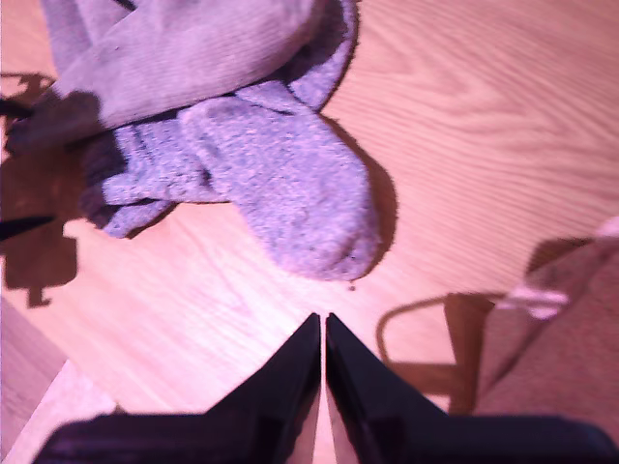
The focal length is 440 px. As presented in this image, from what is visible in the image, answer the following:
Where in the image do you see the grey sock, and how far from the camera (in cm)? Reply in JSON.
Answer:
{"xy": [184, 49], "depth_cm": 26.7}

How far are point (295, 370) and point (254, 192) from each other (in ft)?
0.62

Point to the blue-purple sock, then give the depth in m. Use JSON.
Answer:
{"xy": [280, 184], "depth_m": 0.270}

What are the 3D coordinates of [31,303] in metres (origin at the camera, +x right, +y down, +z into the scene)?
(-0.200, 0.048, 0.310)

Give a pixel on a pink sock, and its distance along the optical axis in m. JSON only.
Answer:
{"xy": [561, 337], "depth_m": 0.209}

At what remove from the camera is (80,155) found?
0.32 meters

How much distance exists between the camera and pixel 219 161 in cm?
27.3

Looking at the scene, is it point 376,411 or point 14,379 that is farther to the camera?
point 14,379

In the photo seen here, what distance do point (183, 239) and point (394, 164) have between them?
145 millimetres

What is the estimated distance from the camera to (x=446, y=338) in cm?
24.4

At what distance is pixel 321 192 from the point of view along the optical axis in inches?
10.17

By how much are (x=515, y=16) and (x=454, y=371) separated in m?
0.21

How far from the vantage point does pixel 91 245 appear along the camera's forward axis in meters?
0.31

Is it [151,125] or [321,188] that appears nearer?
[321,188]

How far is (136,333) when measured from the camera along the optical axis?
0.29m

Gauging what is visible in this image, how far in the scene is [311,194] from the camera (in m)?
0.27

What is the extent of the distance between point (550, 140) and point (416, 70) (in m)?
0.09

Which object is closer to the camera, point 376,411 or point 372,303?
point 376,411

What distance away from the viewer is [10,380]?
1203 millimetres

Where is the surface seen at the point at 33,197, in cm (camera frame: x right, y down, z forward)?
(-20.8, -2.7, 32.4)
